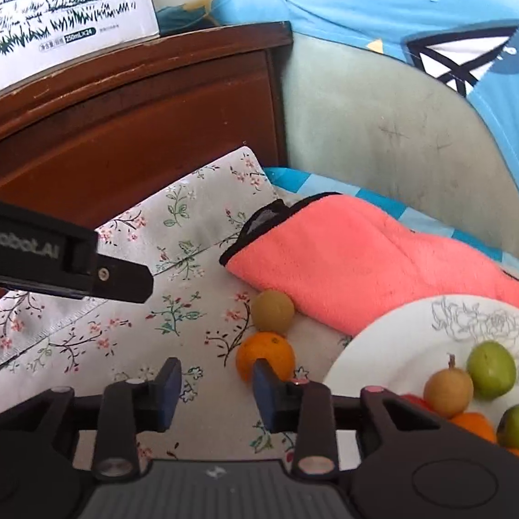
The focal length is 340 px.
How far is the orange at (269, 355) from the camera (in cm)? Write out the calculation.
Actual span ≈ 3.2 cm
Edge pixels: (236, 357), (294, 355)
Apparent span = sqrt((294 - 236)^2 + (357 - 355)^2) = 58 px
Depth = focal length * actual span / apparent span = 340 * 3.2 / 58 = 18.8 cm
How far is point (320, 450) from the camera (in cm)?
6.2
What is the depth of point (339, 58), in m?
0.272
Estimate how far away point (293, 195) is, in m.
0.344
